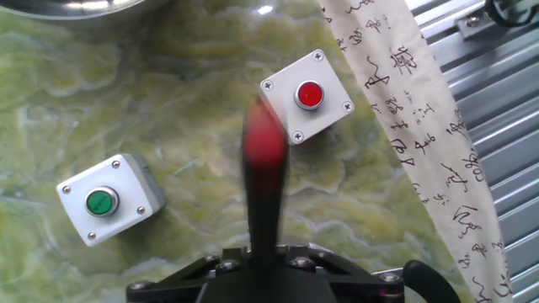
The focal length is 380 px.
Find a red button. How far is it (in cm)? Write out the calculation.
Pixel: (309, 96)
Edge pixels: (296, 95), (322, 95)
Apparent size = 322 − 296 = 26 px
Actual size ≈ 2.6 cm
Distance = focal length × actual size ÷ apparent size = 380 × 2.6 ÷ 26 = 38.0 cm
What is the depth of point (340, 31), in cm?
47.0
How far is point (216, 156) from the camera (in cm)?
45.7
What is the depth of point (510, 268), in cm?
49.4
